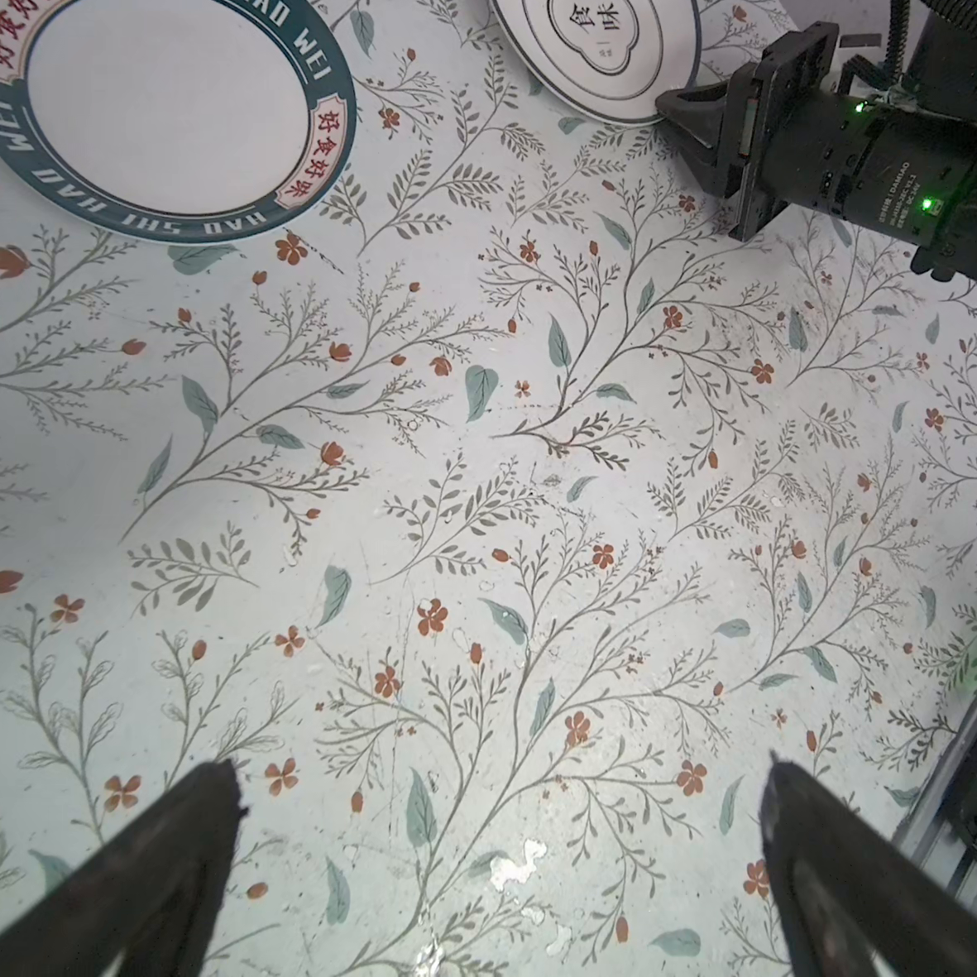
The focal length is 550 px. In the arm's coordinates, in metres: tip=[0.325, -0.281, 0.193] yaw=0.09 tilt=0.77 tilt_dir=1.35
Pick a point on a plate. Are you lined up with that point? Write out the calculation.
Plate: pixel (166, 102)
Where the gripper would land if it went straight down: (380, 690)
Gap right in the image ≈ -0.126 m
Gap up in the image ≈ 0.280 m
Image right, in the arm's axes = (cos(yaw), sin(yaw)) = (cos(0.09), sin(0.09)) = (0.996, 0.090)
Image up, in the arm's axes = (-sin(yaw), cos(yaw)) = (-0.090, 0.996)
Move = gap right × image right + gap up × image up = -0.126 × (0.996, 0.090) + 0.280 × (-0.090, 0.996) = (-0.151, 0.268) m
Goal = tip + move = (0.325, -0.281) + (-0.151, 0.268) = (0.174, -0.013) m
Length of the move = √((-0.151)² + 0.268²) = 0.308 m
Lined up (within 0.02 m)? 0.308 ≥ 0.02, so no
